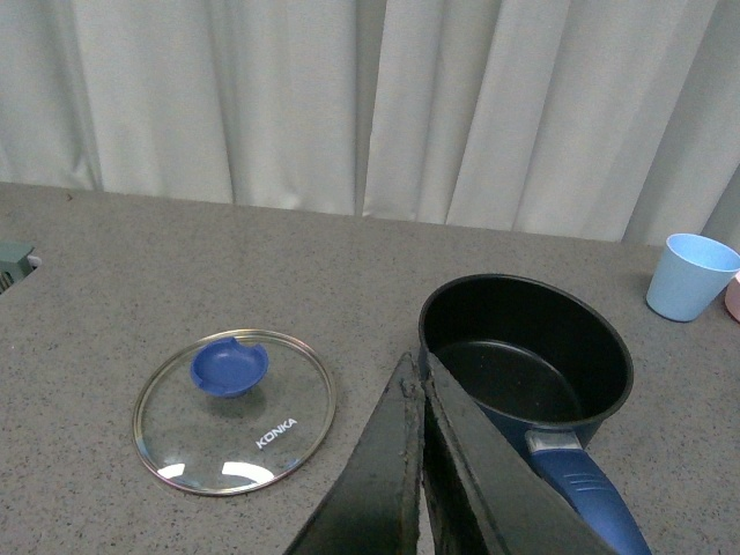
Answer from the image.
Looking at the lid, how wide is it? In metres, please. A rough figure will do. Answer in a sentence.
I'd say 0.17 m.
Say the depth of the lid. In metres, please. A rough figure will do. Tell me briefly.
0.40 m, roughly.
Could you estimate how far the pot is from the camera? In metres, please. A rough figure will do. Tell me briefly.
Roughly 0.46 m from the viewpoint.
